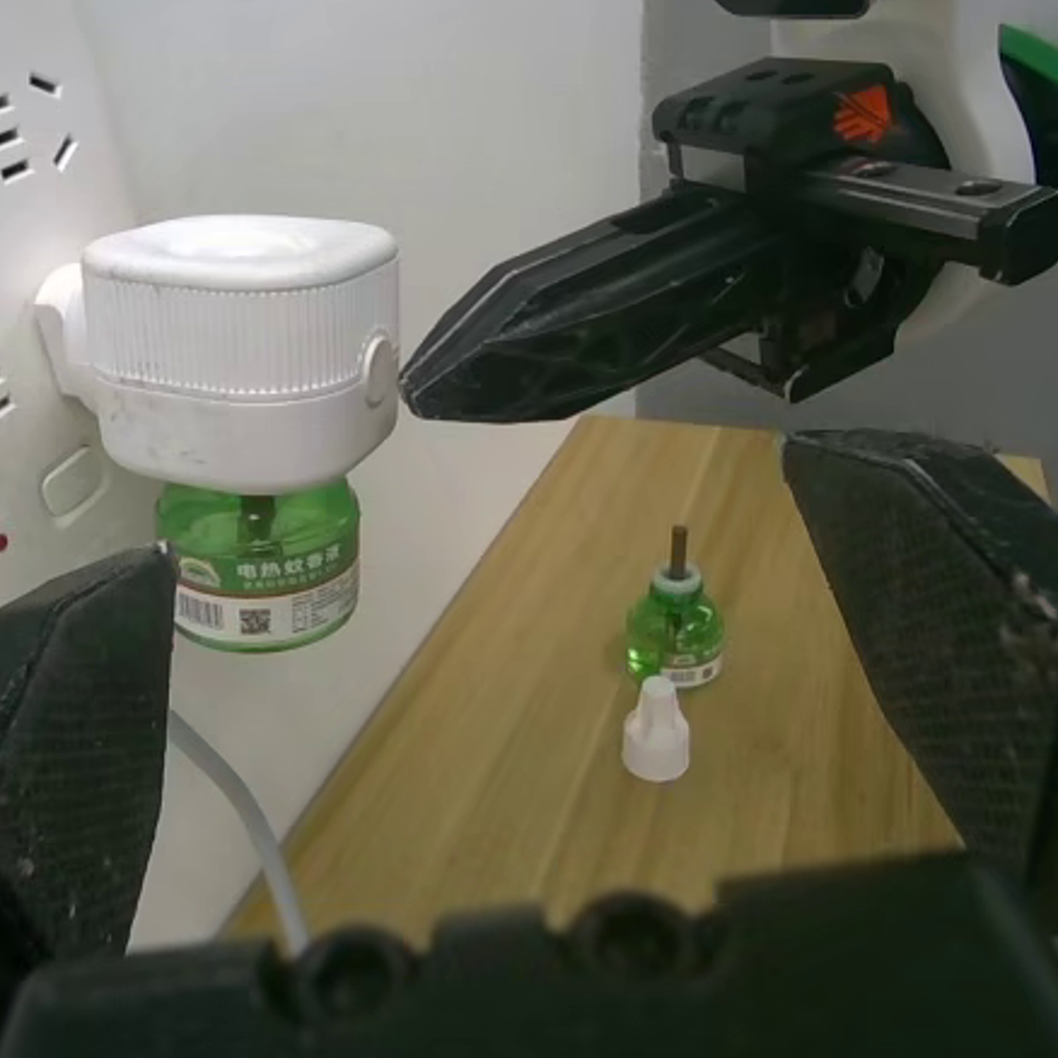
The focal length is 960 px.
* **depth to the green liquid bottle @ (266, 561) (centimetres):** 18
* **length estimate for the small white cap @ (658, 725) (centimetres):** 4
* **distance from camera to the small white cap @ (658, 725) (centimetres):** 40
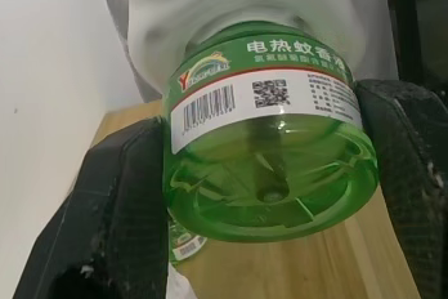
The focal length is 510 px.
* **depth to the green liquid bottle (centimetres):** 9
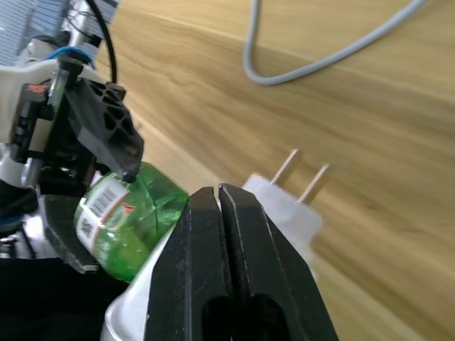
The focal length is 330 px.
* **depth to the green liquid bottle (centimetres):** 14
